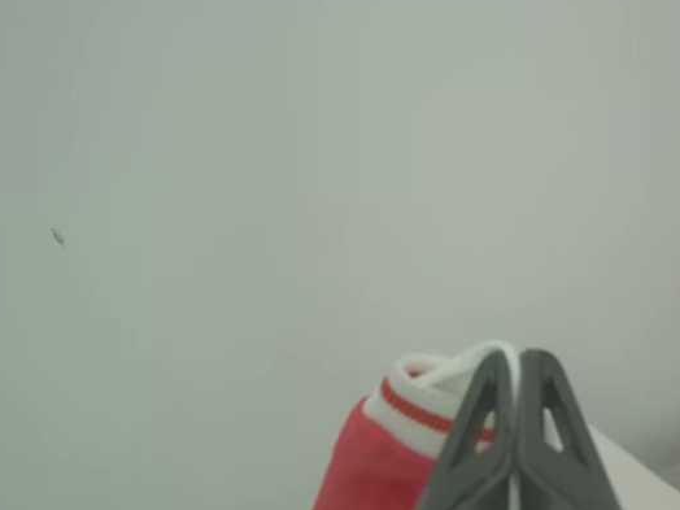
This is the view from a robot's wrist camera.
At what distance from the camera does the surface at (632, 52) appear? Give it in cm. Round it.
48 centimetres

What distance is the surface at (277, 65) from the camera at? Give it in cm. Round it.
41 centimetres

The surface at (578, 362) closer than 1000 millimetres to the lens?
Yes

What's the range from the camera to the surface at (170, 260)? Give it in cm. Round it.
41 centimetres

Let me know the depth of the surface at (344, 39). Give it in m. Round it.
0.42 metres

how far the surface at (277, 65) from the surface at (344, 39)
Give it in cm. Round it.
4 centimetres

